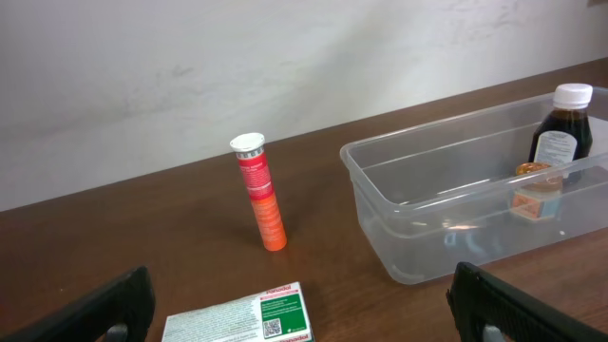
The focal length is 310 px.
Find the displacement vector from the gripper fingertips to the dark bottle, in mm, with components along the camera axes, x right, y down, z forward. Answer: (293, -68, 250)
